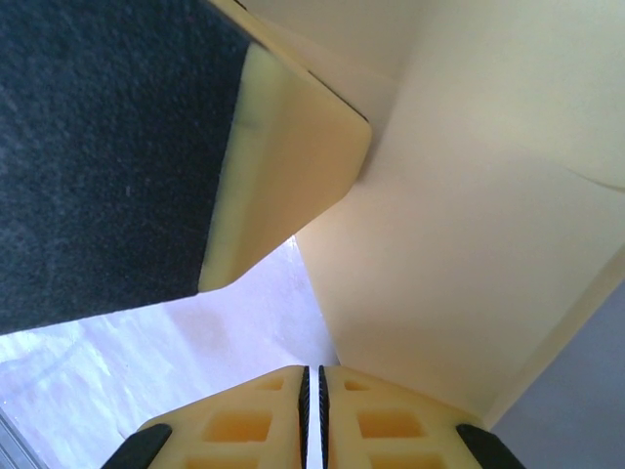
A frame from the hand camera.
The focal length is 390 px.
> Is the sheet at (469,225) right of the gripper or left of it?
Right.
